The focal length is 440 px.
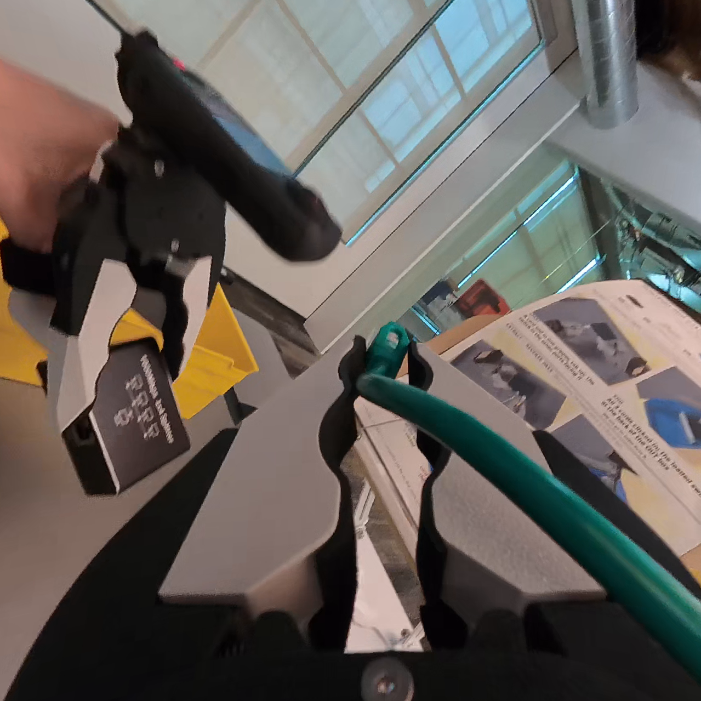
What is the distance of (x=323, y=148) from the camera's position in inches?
124.05

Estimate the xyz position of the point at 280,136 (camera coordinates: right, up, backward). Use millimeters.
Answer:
(-404, 1345, -2987)

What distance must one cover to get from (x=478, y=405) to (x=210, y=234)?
225mm

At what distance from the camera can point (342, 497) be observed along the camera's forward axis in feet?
0.257

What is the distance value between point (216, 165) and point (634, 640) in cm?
21.8

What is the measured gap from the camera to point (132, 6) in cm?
234.1

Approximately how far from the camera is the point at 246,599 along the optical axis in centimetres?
6.3

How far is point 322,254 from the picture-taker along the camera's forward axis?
219mm

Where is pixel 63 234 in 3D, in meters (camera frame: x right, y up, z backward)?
(-0.122, 0.049, -0.211)

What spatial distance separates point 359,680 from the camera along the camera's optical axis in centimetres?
4.9

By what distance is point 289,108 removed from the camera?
9.512ft

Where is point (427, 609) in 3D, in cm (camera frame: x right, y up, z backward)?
(7.6, -24.7, -39.5)

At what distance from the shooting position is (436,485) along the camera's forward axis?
79 millimetres

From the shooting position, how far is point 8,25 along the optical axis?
2.182m
